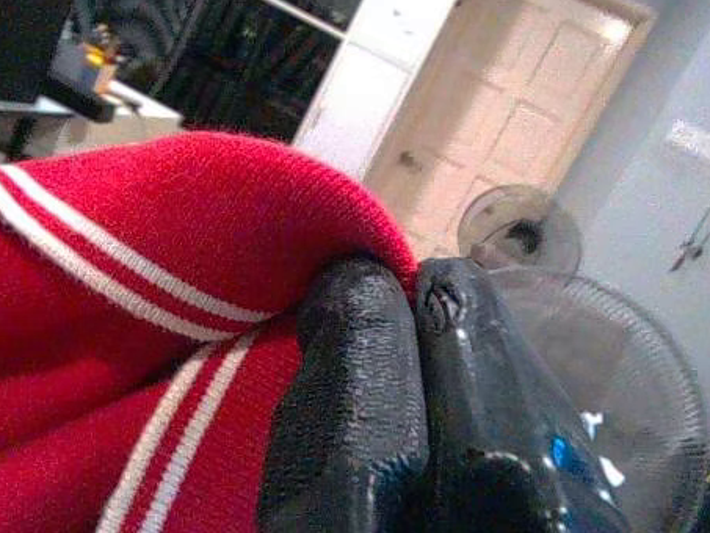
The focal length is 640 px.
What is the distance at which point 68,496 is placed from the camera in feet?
0.31

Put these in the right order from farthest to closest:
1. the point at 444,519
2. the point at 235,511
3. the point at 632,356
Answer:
the point at 632,356 > the point at 235,511 > the point at 444,519

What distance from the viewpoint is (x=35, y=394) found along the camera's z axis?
10.4 centimetres

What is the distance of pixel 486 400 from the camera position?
6.4cm

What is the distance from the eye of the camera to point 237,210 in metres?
0.09

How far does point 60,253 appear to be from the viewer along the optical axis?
0.324 ft

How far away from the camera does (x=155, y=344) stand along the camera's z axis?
105mm

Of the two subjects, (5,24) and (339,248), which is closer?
(339,248)

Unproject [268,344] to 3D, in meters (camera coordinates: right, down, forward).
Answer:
(-0.014, 0.012, 0.102)

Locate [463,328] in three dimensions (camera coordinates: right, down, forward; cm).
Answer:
(1.3, 0.7, 7.4)

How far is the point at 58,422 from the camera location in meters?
0.10

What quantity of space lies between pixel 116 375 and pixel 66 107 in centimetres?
118.4

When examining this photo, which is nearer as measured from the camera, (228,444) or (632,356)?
(228,444)

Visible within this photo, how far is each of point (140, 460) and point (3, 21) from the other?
1.05 m

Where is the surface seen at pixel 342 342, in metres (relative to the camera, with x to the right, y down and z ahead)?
(-0.001, 0.008, 0.070)

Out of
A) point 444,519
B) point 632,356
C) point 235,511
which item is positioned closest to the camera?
point 444,519

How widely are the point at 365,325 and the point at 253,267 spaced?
2.9cm

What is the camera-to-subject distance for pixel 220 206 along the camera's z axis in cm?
9.4

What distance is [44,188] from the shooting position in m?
0.10

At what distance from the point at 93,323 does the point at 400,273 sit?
5.2 cm

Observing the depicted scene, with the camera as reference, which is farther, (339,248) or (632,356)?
(632,356)

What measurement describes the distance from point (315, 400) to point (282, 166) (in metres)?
0.04

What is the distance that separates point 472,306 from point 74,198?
0.214ft
